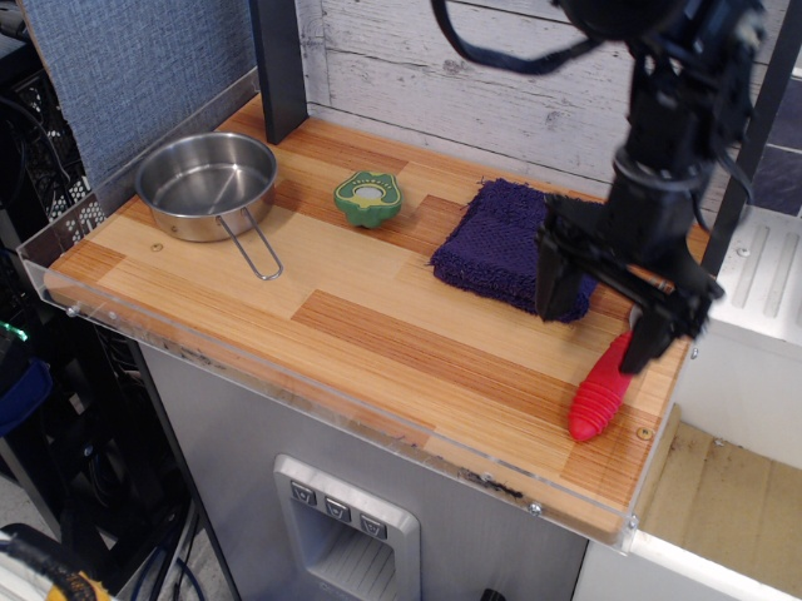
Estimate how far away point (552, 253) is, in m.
0.404
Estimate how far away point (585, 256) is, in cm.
39.9
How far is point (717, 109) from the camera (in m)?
0.313
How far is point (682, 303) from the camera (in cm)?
36.5
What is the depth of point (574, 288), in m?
0.435
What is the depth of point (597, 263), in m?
0.396
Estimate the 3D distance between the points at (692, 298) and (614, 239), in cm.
4.7
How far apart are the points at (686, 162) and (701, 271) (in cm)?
5.8
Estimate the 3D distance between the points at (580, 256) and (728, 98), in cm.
11.4
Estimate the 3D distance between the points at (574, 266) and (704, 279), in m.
0.070
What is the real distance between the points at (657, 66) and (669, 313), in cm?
11.4
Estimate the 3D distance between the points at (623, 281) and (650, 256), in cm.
2.1
